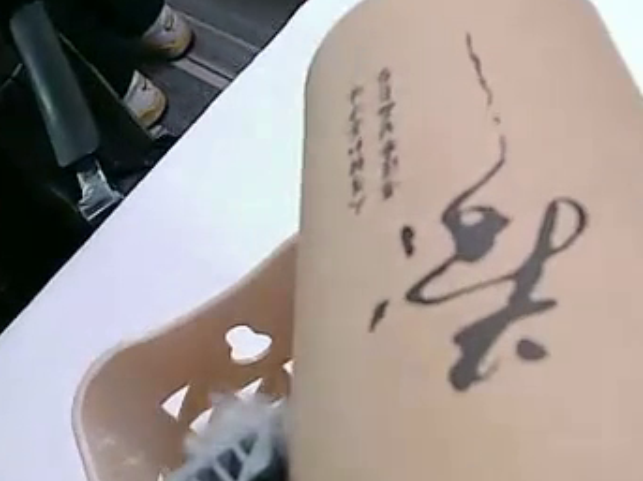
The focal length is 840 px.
Query: Between the beige perforated plastic basket seen at (154, 403) and the point at (51, 433), how much farther out is the latter (meters)?
Result: It's 0.174 metres farther away.
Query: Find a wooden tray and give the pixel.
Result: I can't see the wooden tray here.
